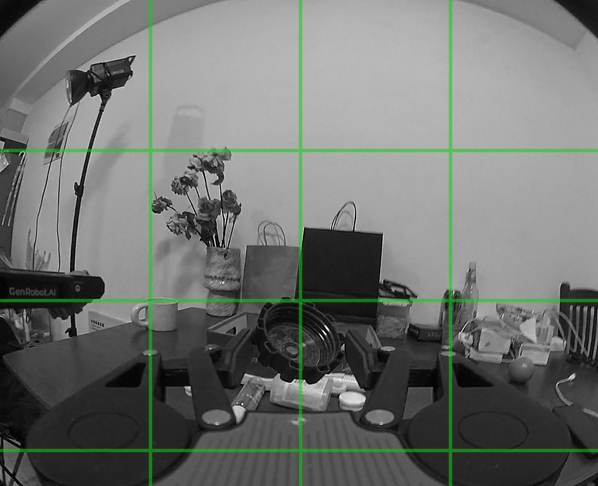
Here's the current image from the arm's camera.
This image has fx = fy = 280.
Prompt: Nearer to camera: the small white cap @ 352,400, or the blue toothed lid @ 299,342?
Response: The blue toothed lid, it seems.

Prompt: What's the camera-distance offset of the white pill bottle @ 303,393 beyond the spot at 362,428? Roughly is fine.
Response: Roughly 12 in.

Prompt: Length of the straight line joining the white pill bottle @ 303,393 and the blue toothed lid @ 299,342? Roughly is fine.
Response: Looks like 10 in.

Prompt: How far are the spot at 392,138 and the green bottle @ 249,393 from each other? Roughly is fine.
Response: The distance is about 38 in.

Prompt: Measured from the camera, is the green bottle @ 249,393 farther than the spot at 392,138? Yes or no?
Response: No

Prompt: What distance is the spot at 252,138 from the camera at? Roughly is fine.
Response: The spot at 252,138 sits about 40 in away.

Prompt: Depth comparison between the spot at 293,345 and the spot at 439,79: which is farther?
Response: Farther: the spot at 439,79

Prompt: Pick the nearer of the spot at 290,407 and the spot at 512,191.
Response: It's the spot at 290,407.

